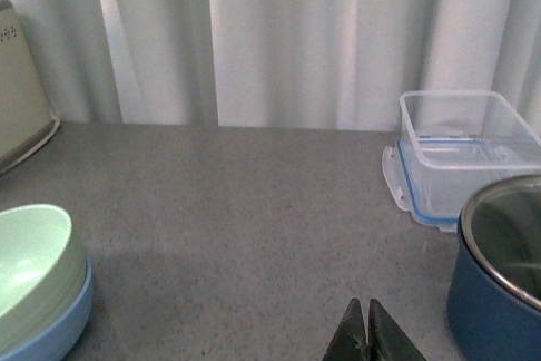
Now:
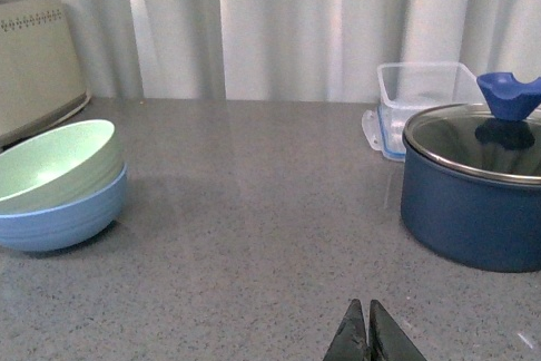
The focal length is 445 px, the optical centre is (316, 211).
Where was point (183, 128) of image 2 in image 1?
[168, 169]
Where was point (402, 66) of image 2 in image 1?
[427, 94]
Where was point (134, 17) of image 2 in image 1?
[107, 31]
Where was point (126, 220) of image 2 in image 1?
[95, 330]
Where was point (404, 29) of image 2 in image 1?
[428, 47]
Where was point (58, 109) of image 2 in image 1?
[20, 146]
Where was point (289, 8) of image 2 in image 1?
[293, 21]
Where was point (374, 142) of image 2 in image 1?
[401, 198]
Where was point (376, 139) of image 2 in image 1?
[403, 194]
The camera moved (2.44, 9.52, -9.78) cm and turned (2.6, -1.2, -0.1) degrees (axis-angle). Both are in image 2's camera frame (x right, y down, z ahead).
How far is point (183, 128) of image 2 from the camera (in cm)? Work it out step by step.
Match in image 1: (168, 169)
Lens distortion: small
Without the rotation = (168, 169) rotated by (-2.6, 1.2, 0.1) degrees = (179, 189)
Shift in y = 189 - 128 = 61 px
Pixels from centre = 189 - 211 = -22 px
Depth = (focal length · move down - pixels from centre · move ahead) / shift = (445 · 9.52 - (-22) · (-9.78)) / 61 = (4236.4 - 215.16) / 61 = 4021.24 / 61 = 65.9 cm
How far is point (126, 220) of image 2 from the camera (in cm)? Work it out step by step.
Match in image 1: (95, 330)
Lens distortion: small
Without the rotation = (95, 330) rotated by (-2.6, 1.2, 0.1) degrees = (103, 350)
Shift in y = 350 - 220 = 130 px
Pixels from centre = 350 - 211 = 139 px
Depth = (focal length · move down - pixels from centre · move ahead) / shift = (445 · 9.52 - 139 · (-9.78)) / 130 = (4236.4 - (-1359.42)) / 130 = 5595.82 / 130 = 43.0 cm
